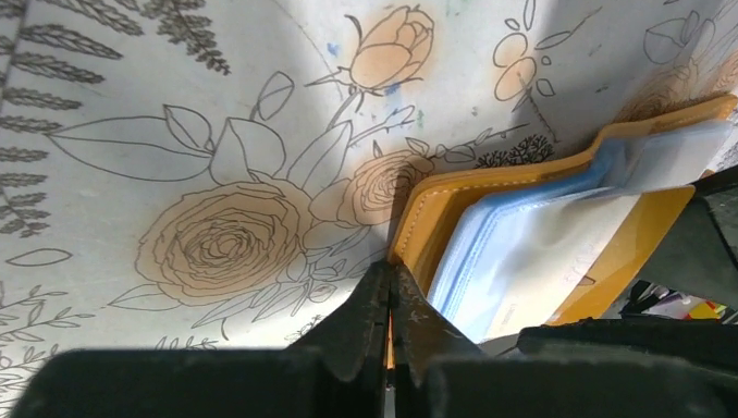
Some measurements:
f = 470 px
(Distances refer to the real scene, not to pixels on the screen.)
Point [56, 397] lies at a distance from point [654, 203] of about 16.6 centimetres.
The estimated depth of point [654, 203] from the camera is 15.0 centimetres.
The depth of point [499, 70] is 11.0 centimetres.
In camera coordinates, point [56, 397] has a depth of 3.3 centimetres.
